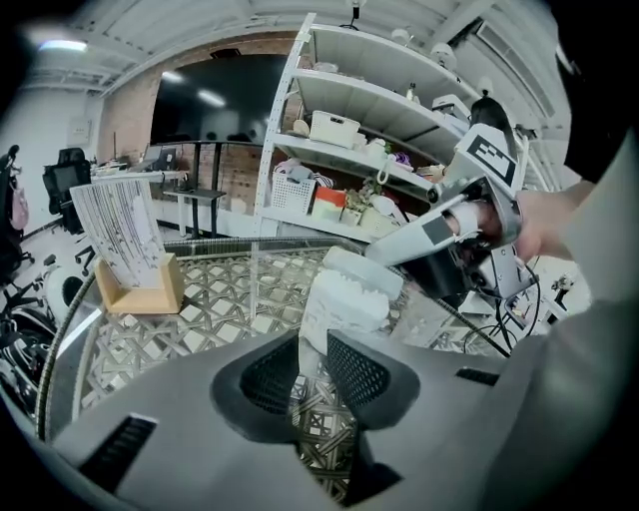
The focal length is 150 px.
[request] Report the depth difference of the spot at pixel (369,175) with respect to the spot at pixel (287,254).
[reply] around 666 mm
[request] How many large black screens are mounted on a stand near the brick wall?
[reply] There is one large black screen near the brick wall.
[request] Depth to the spot at (360,271), please.
[reply] around 121 mm
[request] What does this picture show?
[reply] A wide-angle view from a gripper shows a patterned glass-like table with a striped card in a holder, a white object between the gripper's fingers, another handheld device on the right, and an office with shelves behind.
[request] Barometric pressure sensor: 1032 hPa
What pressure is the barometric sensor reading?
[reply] The barometric sensor reads 1032 hPa.
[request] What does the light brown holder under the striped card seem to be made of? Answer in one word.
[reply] Wood
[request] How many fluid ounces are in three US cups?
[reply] 24 fluid ounces
